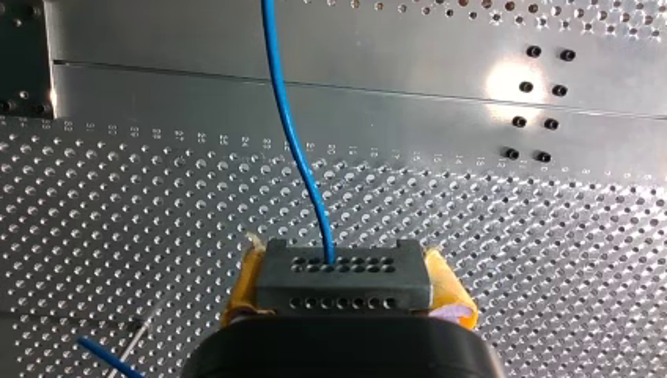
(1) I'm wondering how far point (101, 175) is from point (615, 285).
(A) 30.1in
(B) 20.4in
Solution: B
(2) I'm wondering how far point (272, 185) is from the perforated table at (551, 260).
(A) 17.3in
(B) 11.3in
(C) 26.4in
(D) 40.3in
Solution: B
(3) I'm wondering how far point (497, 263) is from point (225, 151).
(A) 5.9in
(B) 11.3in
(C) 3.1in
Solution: B
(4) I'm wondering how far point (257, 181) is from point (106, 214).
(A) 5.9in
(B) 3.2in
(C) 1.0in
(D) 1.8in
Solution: A
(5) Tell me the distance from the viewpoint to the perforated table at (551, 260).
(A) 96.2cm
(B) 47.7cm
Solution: B
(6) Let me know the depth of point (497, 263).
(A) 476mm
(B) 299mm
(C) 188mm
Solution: A
